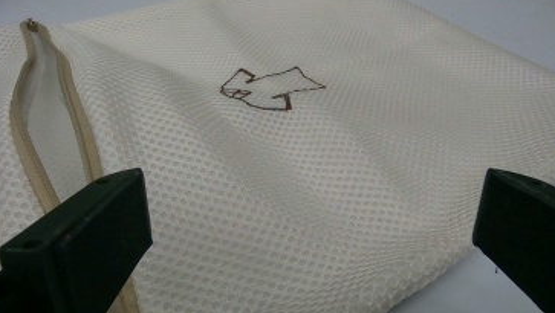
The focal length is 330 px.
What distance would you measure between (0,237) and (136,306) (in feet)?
0.220

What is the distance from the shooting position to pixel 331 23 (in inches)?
11.30

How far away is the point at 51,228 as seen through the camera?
6.2 centimetres

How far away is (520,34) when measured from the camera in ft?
0.975

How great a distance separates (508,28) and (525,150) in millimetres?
171

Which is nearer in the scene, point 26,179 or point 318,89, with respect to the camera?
point 26,179

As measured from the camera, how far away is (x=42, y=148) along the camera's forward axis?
0.166 meters

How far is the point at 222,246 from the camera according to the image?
0.142 metres

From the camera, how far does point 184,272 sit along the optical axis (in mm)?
134

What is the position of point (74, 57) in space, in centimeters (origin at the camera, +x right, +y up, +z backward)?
(-11.8, 5.8, -19.4)

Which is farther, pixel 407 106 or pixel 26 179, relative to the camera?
pixel 407 106

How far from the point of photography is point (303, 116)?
19.8 centimetres

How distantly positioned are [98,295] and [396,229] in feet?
0.422

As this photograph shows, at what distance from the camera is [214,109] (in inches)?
7.48

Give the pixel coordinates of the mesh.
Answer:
[340, 173]

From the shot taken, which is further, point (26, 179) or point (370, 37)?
point (370, 37)

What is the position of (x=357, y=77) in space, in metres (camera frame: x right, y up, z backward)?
(0.056, 0.056, -0.235)

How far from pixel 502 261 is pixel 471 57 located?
0.229 metres
